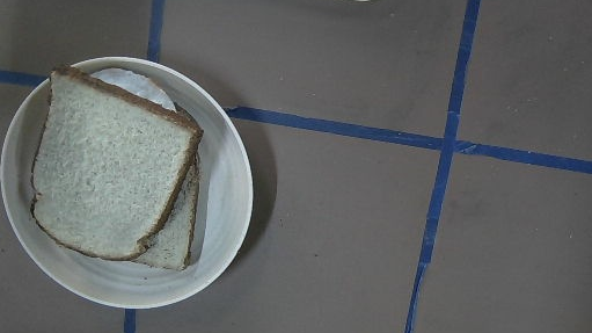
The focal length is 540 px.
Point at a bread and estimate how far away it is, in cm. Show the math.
Position in the image: (116, 154)
Opposite edges: (40, 144), (173, 201)
Size in the image = √((173 − 40)² + (201 − 144)²) = 145 px
True size ≈ 10.4 cm
Distance from the camera = focal length × true size / size in the image = 540 × 10.4 / 145 = 38.7 cm
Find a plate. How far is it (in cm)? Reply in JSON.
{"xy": [114, 283], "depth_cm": 45.3}
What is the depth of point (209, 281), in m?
0.436
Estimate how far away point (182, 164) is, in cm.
39.8
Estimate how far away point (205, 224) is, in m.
0.451
